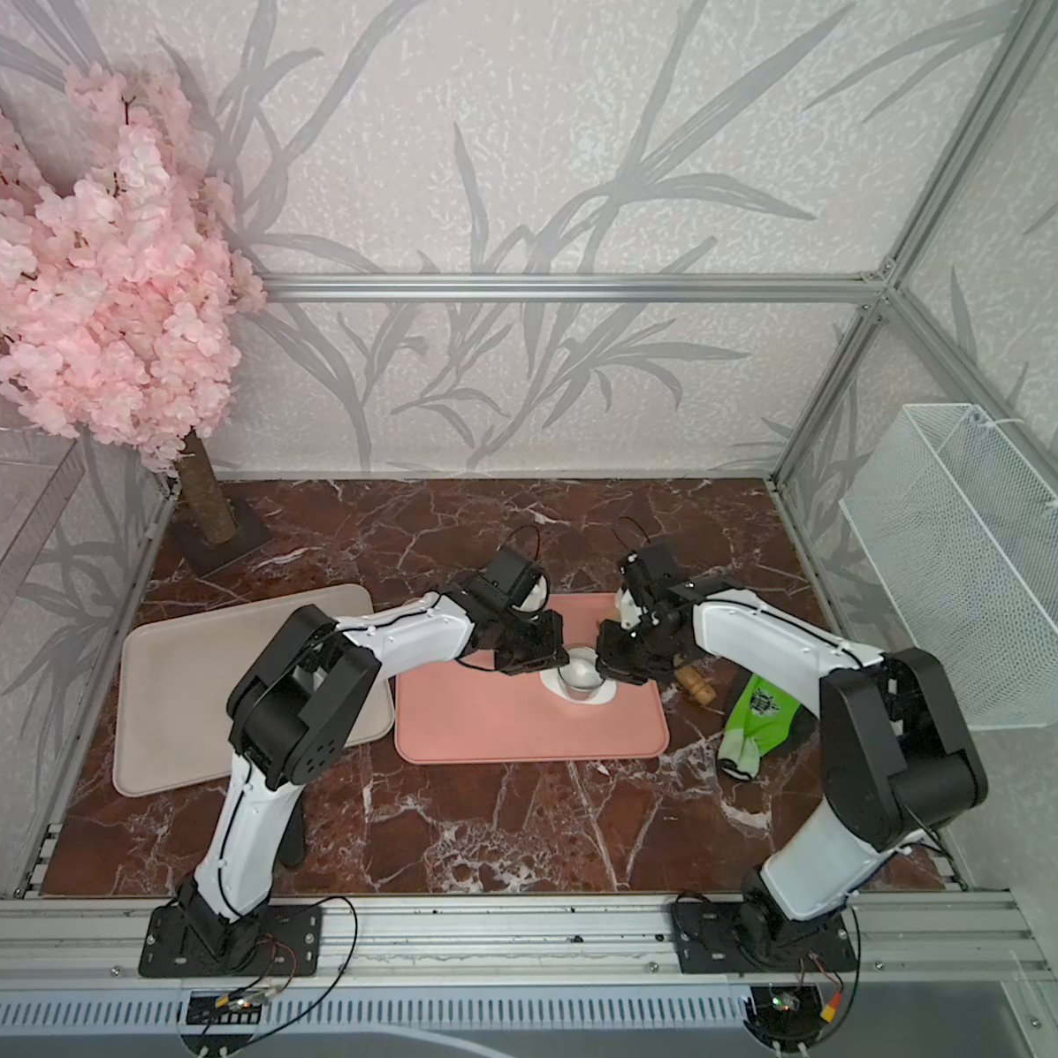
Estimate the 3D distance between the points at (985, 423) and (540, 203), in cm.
61.5
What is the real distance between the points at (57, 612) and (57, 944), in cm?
42.5
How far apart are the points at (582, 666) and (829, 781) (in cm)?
45.9
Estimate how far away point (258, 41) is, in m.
0.752
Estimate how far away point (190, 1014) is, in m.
0.716
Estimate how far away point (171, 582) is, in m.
1.089
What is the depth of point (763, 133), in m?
0.828
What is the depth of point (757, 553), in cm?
111.8
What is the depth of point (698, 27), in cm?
74.2
